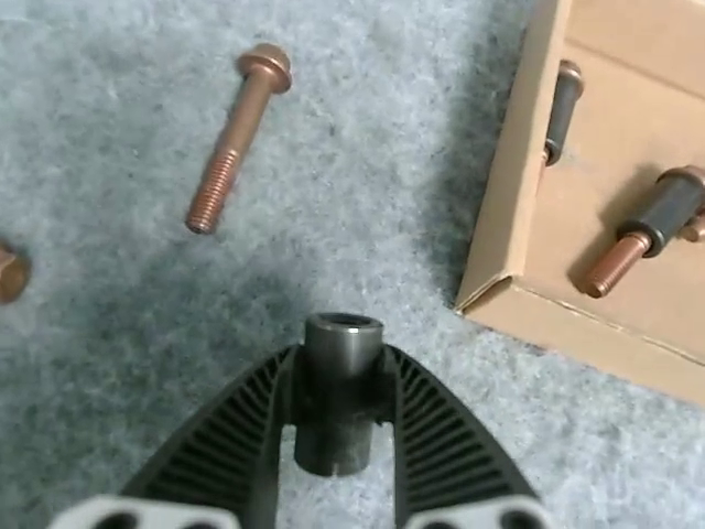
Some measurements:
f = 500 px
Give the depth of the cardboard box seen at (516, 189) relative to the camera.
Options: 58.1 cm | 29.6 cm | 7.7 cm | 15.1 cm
15.1 cm

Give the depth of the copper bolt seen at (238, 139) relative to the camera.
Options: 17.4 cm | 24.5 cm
17.4 cm

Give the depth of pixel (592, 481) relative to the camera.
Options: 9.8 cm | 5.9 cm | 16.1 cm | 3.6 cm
16.1 cm

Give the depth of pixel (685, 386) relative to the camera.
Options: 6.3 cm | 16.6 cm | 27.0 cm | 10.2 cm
16.6 cm

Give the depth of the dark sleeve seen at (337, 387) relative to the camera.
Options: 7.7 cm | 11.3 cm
11.3 cm

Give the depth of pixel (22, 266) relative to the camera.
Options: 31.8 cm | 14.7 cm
14.7 cm

